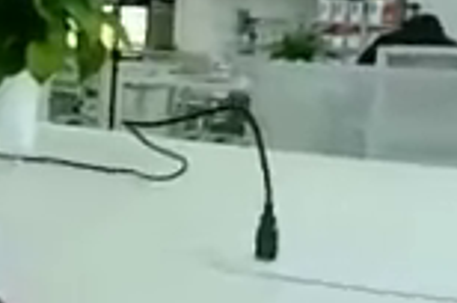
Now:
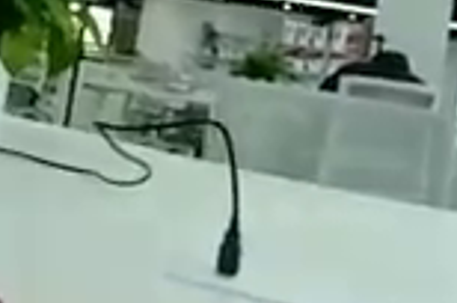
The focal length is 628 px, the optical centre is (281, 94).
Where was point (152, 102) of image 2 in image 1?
[195, 94]
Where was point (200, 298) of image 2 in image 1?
[240, 284]
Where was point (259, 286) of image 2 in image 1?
[298, 267]
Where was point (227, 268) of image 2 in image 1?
[265, 253]
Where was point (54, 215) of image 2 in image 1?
[94, 217]
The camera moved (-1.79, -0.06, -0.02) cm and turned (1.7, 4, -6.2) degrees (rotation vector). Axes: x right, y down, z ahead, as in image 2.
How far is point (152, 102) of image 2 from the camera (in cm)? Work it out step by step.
Match in image 1: (195, 94)
Lens distortion: small
Without the rotation = (195, 94) rotated by (-1.7, -4, 6.2) degrees = (149, 101)
Shift in x = 149 − 152 = -3 px, too small to triangulate
Depth by eye ≈ 395.4 cm
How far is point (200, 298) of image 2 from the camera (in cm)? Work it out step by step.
Match in image 1: (240, 284)
Lens distortion: too large to triangulate
Depth by eye ≈ 42.3 cm
